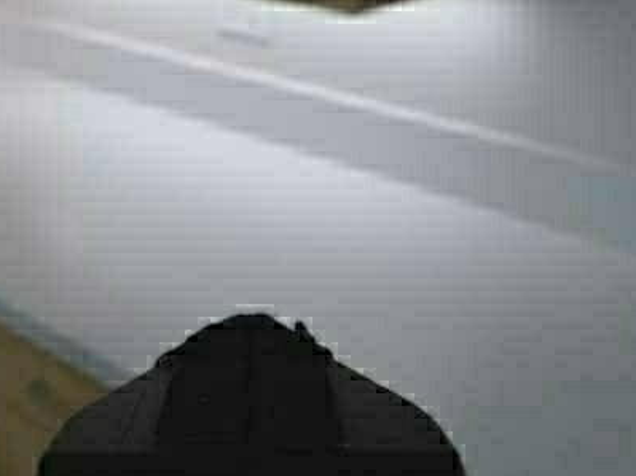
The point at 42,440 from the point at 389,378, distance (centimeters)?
46.5 cm
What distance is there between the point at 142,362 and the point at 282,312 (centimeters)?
16.4 cm
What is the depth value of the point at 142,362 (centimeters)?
100.0 cm
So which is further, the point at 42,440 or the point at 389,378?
the point at 42,440
